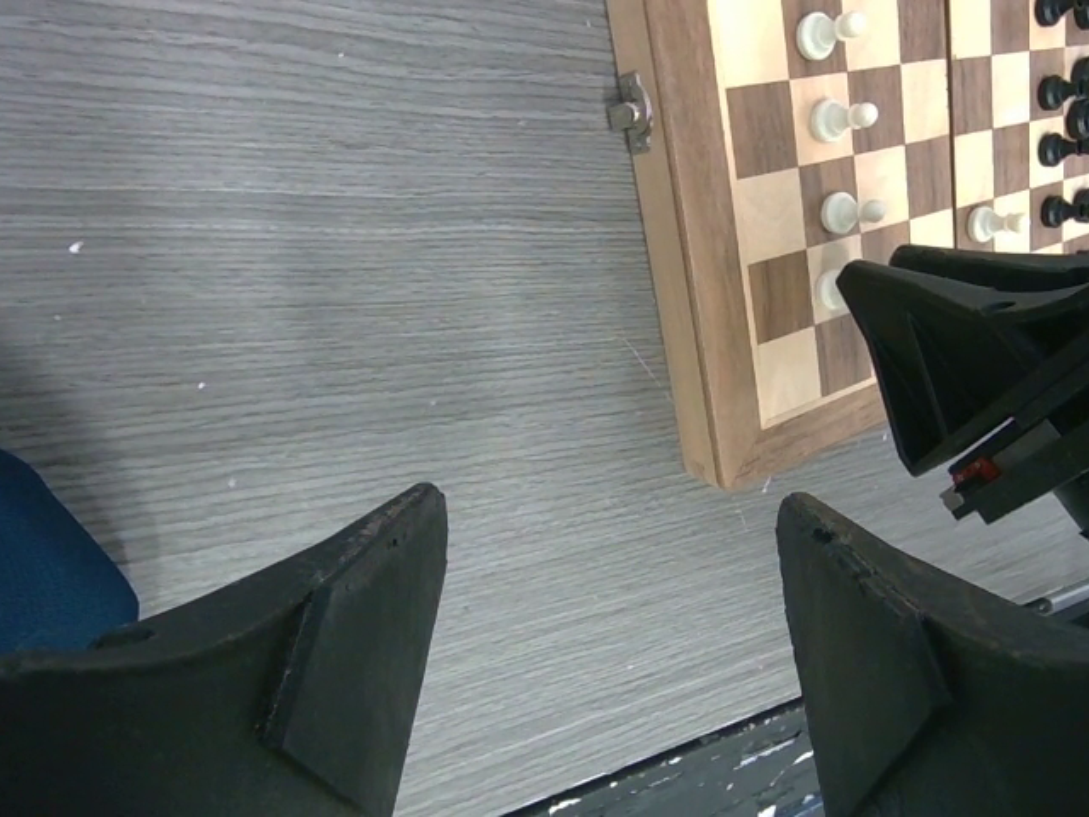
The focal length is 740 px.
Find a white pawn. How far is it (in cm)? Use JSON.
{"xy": [839, 119], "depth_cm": 27.2}
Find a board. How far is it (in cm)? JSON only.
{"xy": [768, 358], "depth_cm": 28.4}
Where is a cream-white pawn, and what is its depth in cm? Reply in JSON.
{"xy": [989, 222], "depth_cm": 32.7}
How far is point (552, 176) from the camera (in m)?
0.252
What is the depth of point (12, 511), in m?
0.164
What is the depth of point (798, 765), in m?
0.377
